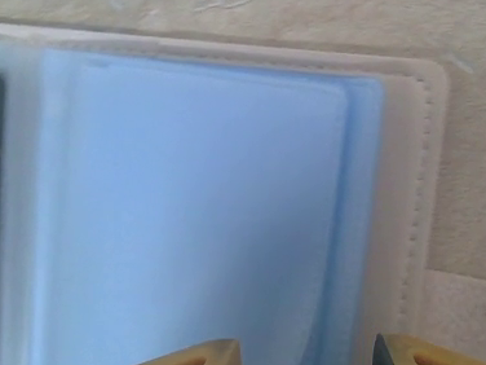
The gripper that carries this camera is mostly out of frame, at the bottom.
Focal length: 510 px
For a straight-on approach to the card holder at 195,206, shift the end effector 0.024 meters to the left and 0.020 meters up.
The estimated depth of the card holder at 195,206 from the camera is 0.104 meters.
